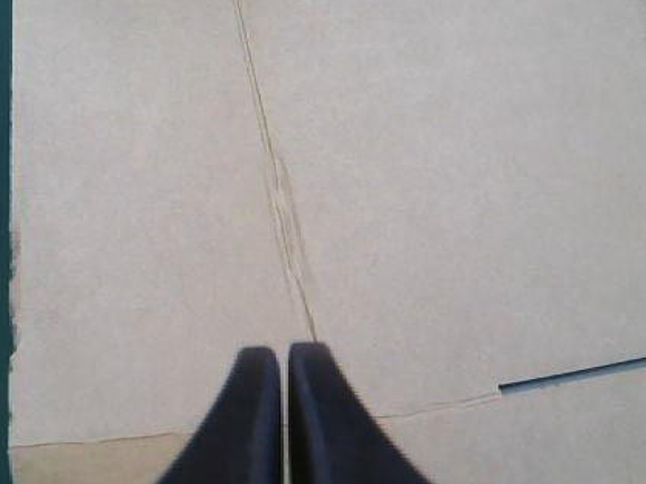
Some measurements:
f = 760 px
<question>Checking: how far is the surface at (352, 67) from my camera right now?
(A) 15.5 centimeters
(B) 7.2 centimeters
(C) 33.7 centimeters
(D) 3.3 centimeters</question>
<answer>C</answer>
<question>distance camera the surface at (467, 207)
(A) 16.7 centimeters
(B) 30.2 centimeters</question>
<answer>B</answer>
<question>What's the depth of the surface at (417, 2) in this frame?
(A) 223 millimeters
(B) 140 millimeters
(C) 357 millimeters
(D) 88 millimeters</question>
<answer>C</answer>
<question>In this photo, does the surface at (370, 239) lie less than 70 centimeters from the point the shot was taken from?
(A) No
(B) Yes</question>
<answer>B</answer>
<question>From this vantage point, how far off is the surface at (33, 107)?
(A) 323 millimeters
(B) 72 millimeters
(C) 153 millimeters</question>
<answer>A</answer>
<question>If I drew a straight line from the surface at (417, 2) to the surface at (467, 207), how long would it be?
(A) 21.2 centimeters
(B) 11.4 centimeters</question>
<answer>B</answer>
